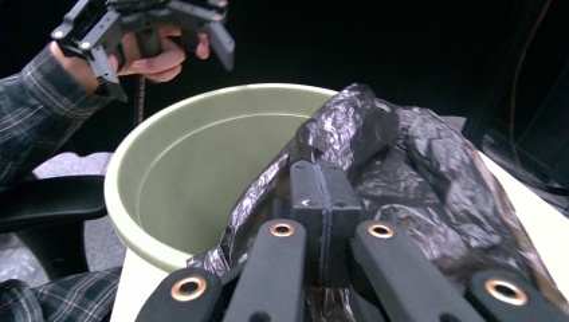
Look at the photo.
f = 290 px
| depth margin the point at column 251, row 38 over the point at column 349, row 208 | 1056 mm. |
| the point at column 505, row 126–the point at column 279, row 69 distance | 1185 mm. |
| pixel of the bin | column 188, row 176 |
